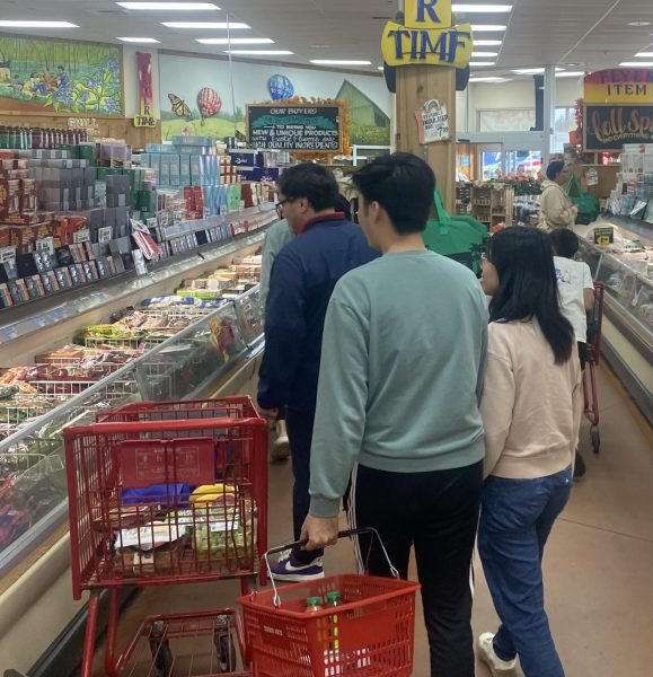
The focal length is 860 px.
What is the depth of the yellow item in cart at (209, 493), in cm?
255.3
